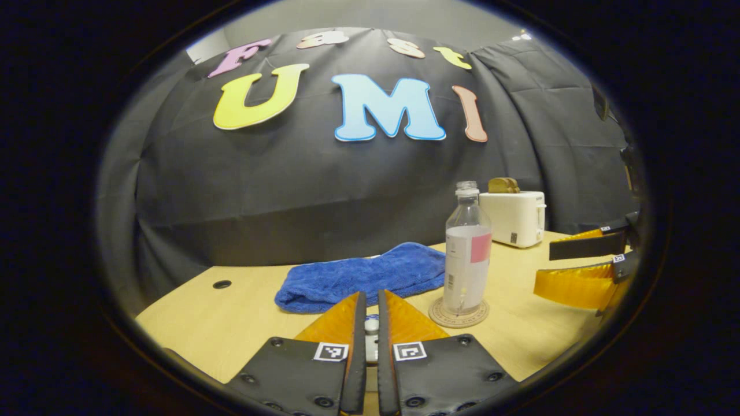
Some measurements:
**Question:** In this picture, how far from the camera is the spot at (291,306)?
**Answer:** Estimated at 26.4cm.

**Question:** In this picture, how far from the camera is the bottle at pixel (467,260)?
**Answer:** Estimated at 19.8cm.

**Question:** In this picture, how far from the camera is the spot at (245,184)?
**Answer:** Estimated at 46.1cm.

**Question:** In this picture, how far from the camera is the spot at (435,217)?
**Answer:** Estimated at 57.0cm.

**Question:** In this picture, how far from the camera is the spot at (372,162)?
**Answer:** Estimated at 52.4cm.

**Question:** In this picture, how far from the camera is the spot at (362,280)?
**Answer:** Estimated at 33.7cm.

